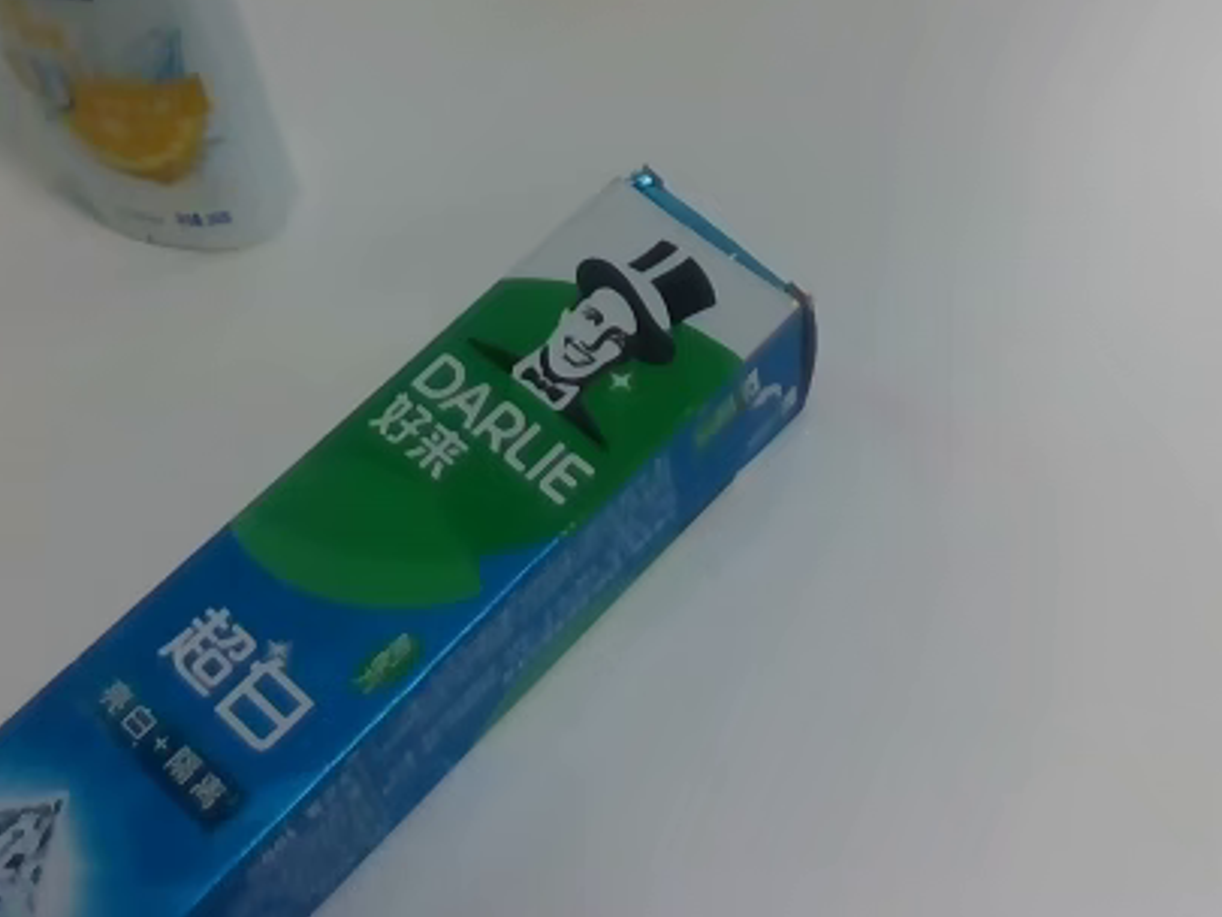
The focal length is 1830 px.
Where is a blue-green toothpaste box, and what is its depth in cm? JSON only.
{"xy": [384, 631], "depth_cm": 36.5}
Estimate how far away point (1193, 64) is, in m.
0.501
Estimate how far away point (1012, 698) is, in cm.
39.6
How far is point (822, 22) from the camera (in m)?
0.518
